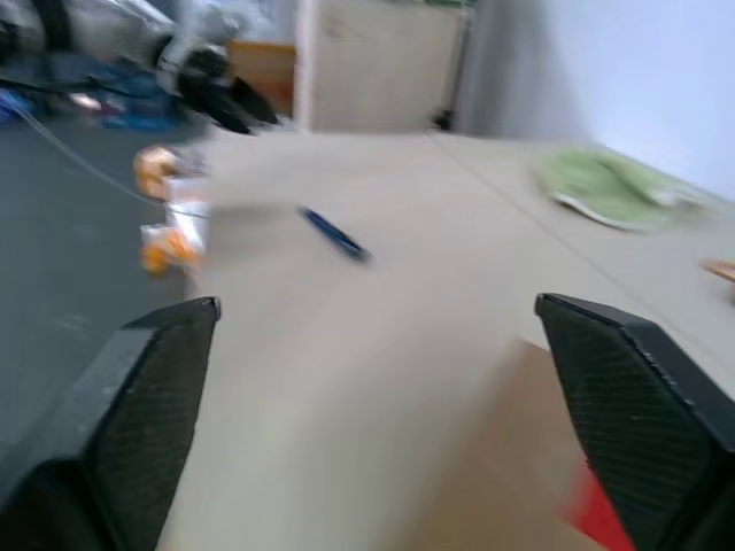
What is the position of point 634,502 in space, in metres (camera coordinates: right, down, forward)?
(0.042, 0.035, 0.068)

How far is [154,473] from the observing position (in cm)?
6.7

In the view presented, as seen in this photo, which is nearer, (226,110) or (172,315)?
(172,315)

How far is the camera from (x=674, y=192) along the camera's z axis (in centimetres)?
60.6

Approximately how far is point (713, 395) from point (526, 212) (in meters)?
0.533

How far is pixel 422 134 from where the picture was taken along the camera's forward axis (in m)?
0.836

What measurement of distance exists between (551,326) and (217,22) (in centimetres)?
41.8

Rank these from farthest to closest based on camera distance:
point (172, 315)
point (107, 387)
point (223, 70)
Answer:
point (223, 70) > point (172, 315) > point (107, 387)

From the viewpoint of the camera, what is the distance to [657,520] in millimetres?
64

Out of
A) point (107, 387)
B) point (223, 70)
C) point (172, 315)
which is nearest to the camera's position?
point (107, 387)

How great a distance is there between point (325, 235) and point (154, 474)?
399 millimetres

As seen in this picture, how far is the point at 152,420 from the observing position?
6.7 centimetres

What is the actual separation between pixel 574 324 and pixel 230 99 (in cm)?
43.4

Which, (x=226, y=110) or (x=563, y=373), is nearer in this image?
(x=563, y=373)

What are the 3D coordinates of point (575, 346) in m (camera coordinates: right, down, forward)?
(0.041, 0.014, 0.086)

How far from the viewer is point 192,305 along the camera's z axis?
0.093m

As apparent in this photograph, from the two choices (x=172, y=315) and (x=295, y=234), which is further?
(x=295, y=234)

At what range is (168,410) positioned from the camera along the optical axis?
72mm

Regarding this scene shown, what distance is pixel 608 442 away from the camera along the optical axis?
0.244ft

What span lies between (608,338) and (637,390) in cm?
1.0

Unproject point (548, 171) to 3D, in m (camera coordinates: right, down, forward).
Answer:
(0.274, -0.146, 0.662)

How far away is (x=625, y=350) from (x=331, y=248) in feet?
1.245

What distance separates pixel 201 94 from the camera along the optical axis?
0.423 metres
